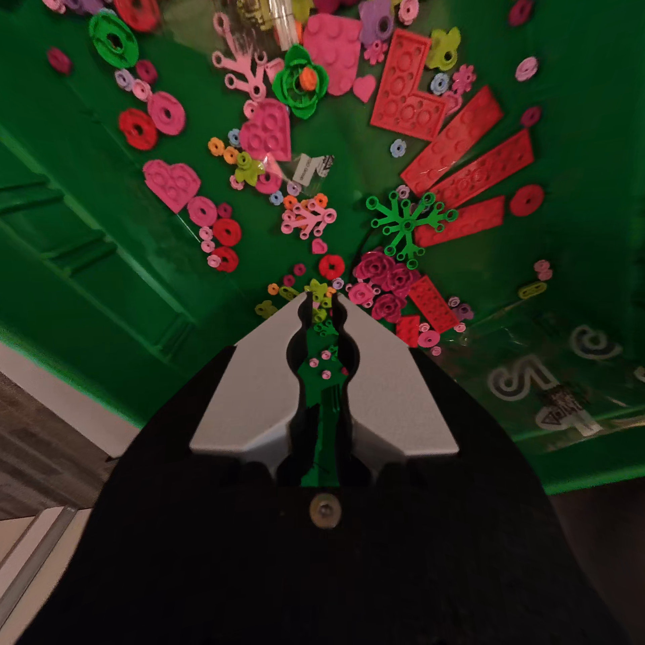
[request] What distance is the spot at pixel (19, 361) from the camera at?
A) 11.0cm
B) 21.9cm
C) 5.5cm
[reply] B
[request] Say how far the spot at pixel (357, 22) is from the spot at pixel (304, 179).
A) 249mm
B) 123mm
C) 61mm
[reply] C
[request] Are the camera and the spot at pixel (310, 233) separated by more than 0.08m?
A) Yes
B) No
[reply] A
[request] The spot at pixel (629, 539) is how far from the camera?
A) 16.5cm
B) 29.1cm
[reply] B
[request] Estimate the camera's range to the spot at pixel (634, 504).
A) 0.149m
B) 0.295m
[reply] B
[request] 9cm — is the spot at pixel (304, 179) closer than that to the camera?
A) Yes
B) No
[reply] B
